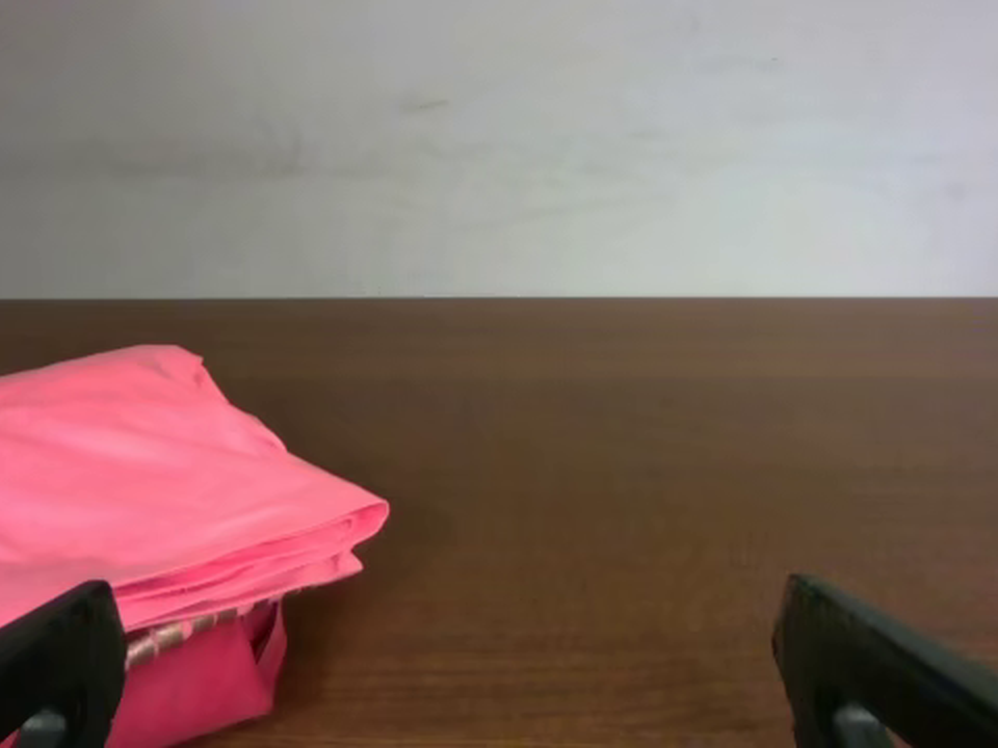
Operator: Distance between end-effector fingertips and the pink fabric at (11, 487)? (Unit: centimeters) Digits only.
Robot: 24.2
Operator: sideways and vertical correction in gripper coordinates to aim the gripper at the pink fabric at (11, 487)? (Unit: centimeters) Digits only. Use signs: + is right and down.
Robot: (-17.4, 8.3)
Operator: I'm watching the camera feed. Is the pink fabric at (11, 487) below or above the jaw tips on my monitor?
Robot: above
